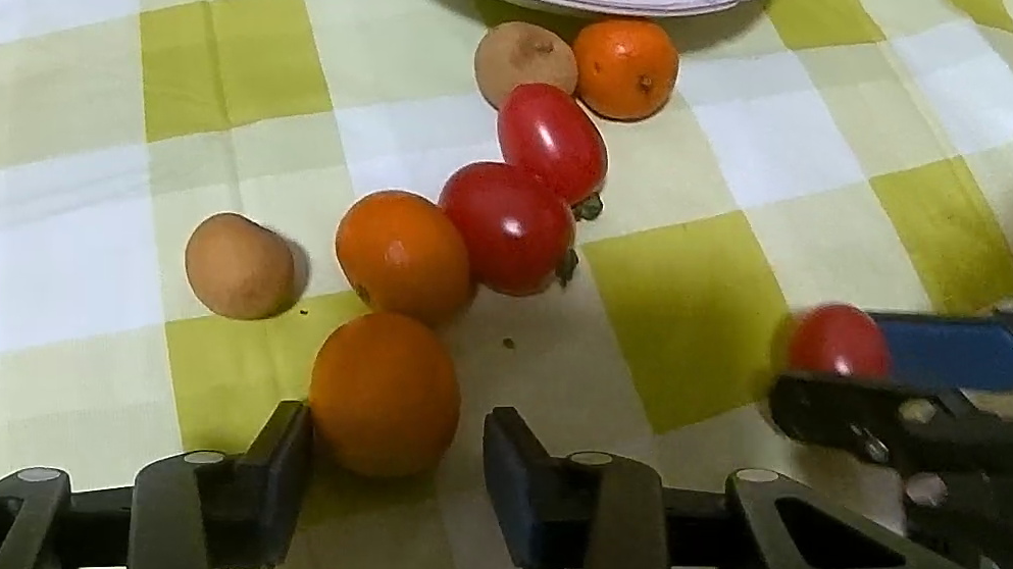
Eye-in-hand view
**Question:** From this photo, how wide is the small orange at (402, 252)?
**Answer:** Looks like 0.027 meters.

